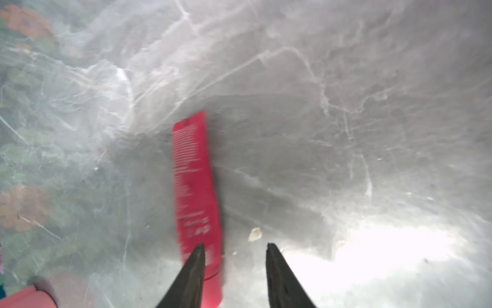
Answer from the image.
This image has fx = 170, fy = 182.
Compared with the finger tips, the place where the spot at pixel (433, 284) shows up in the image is lower.
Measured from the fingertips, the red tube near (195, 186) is 6.4 cm away.
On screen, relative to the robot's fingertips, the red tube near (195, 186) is higher.
